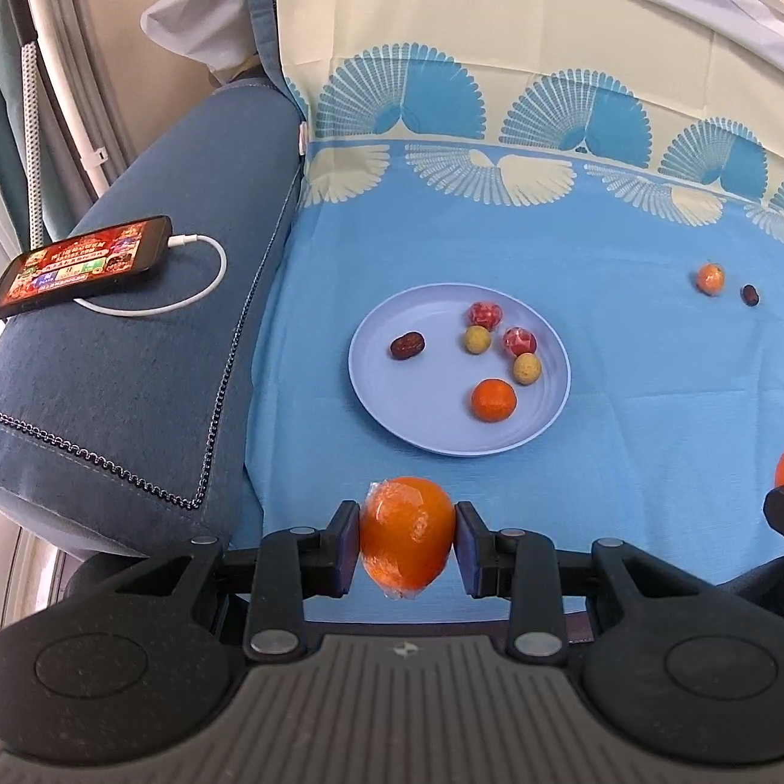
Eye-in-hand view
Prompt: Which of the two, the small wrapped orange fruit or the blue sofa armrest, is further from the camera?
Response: The small wrapped orange fruit

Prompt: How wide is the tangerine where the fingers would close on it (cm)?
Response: 3.9 cm

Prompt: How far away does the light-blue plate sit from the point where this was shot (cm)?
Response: 37.9 cm

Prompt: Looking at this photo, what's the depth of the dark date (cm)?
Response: 47.7 cm

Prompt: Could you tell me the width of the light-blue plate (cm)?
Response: 20.0 cm

